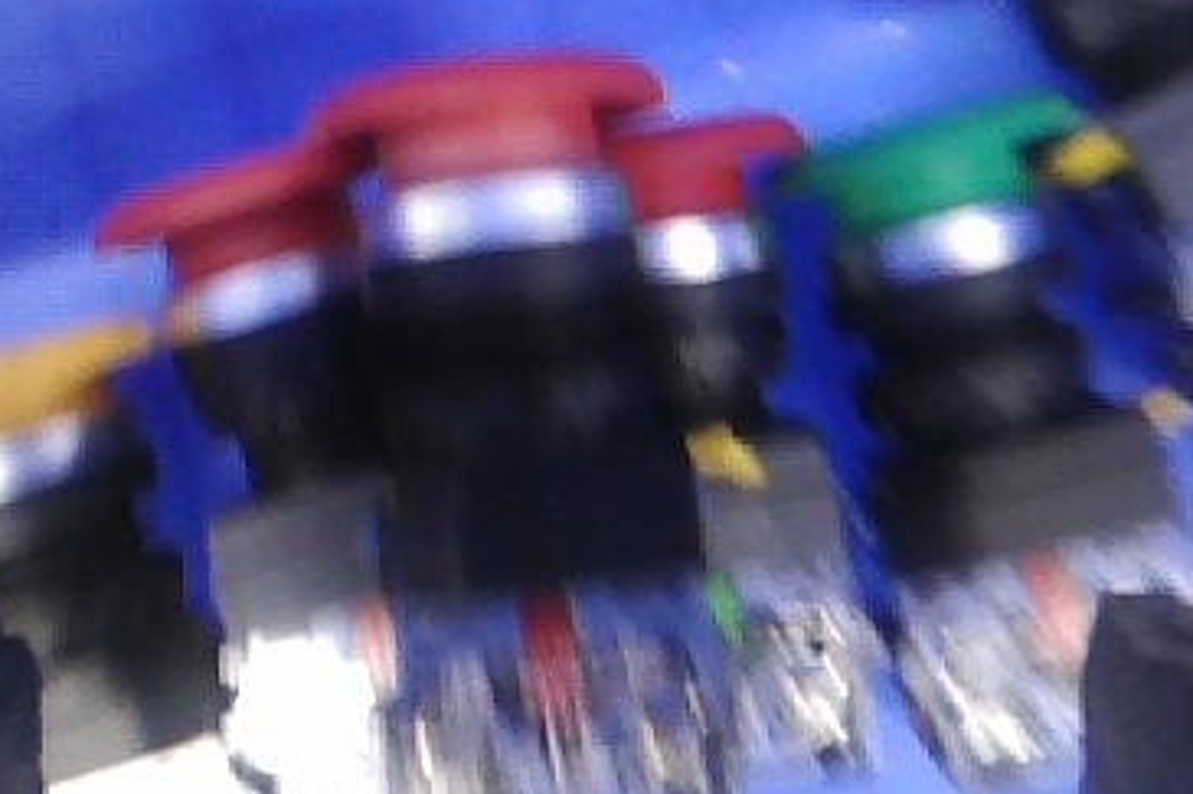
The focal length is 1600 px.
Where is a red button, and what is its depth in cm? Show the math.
Location: (681, 168)
Endpoints: (702, 119), (715, 209)
Size in the image = √((715 - 702)² + (209 - 119)²) = 91 px
Actual size ≈ 1.0 cm
Depth = focal length × actual size / size in the image = 1600 × 1.0 / 91 = 17.6 cm
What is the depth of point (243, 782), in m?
0.18
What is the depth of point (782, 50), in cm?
21.3
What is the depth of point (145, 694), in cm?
18.2
